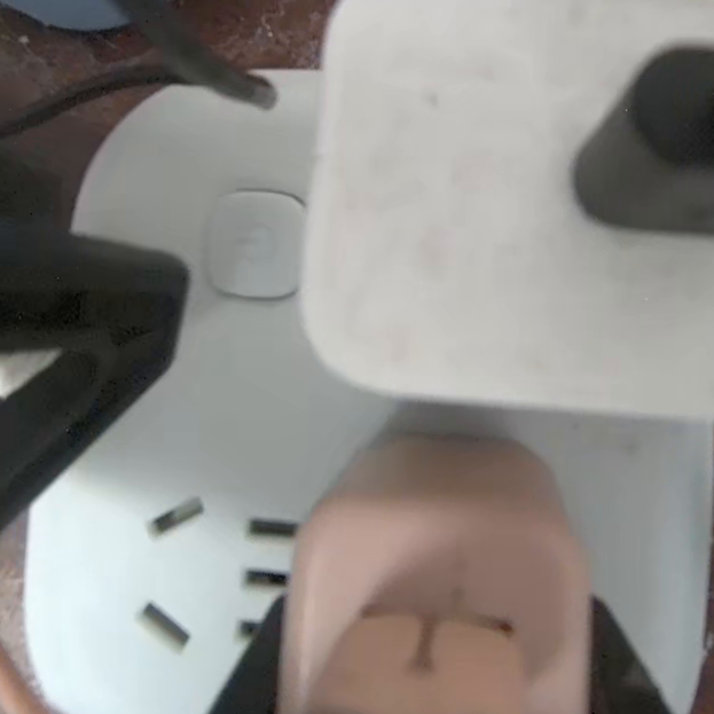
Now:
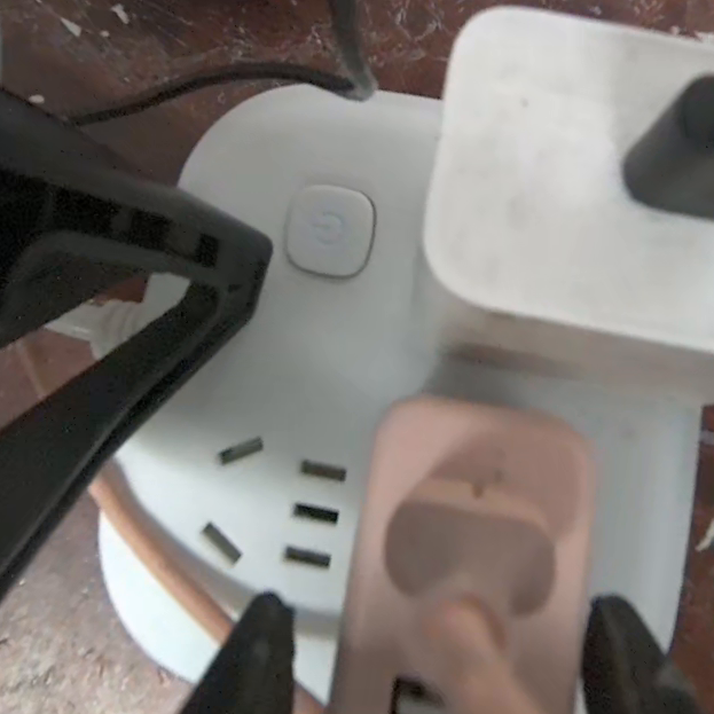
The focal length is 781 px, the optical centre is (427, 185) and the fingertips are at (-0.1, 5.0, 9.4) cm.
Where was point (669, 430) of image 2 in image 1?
[675, 471]
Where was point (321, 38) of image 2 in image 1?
[272, 30]
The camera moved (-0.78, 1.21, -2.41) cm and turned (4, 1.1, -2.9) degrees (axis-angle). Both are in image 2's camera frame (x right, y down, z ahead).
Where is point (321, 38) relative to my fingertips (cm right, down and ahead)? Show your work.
Match in image 1: (272, 30)
Lens distortion: small
Corrected for the turn = (272, 30) rotated by (-4, -1.1, 2.9) degrees = (265, 78)
Parallax in x = 265 − 321 = -56 px
Pixels from centre = 265 − 427 = -162 px
Depth = (focal length × move right − pixels from centre × move ahead) / parallax = (781 × (-0.78) − (-162) × (-2.41)) / (-56) = (-609.18 − 390.42) / (-56) = -999.6 / (-56) = 17.9 cm
Right of the camera ≈ -2.4 cm
Down from the camera ≈ -3.2 cm
Offset = (right, down, depth) − fingertips = (-2.4, -3.2, 17.9) − (-0.1, 5.0, 9.4) = (-2.3, -8.2, 8.5) cm
Would closing now pinch that exact spot? no
